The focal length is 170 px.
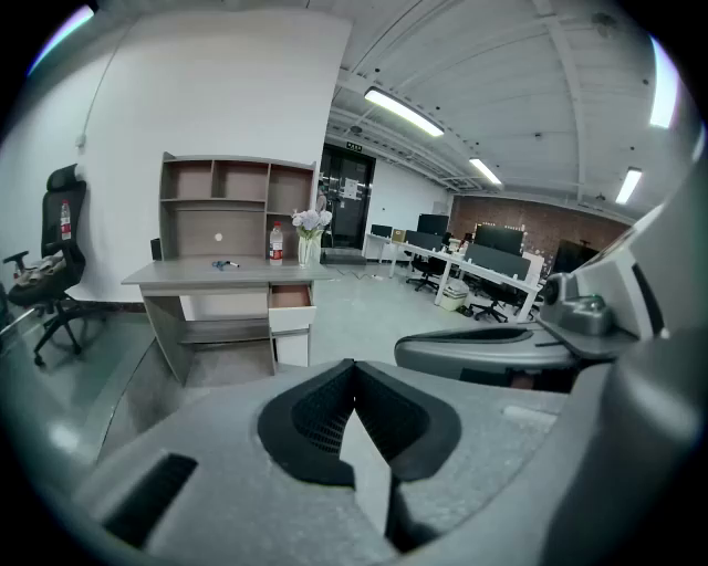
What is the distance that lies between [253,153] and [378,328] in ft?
5.845

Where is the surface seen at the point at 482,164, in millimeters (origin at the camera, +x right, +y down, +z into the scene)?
(2369, -2130, 2282)

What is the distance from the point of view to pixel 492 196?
379.6 cm

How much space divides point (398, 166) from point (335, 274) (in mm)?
3373

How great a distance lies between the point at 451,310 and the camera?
232.7 cm

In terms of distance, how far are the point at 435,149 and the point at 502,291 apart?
3127mm

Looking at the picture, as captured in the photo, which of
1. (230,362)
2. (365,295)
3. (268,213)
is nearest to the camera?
(268,213)

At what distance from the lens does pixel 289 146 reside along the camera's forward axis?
823mm

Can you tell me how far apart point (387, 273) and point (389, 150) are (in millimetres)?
2960

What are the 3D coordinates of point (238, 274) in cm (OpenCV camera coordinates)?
(-51.6, -1.6, 64.8)

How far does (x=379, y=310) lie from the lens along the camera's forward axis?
81.72 inches

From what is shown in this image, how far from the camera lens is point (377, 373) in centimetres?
8.3

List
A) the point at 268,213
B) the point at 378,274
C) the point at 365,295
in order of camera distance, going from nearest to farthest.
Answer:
1. the point at 268,213
2. the point at 365,295
3. the point at 378,274

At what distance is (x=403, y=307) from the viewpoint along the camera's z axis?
221.4 centimetres

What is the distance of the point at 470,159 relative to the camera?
2.311 m

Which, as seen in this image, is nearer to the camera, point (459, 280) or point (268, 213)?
point (268, 213)

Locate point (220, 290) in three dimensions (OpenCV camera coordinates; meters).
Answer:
(-0.571, 0.050, 0.594)

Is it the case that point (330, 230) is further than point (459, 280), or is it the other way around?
point (330, 230)

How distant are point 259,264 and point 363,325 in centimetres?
120.9

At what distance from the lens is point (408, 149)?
316.4 cm

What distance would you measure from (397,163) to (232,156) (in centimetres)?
430.6

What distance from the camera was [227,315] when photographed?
0.989 meters

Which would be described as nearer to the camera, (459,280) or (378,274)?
(459,280)
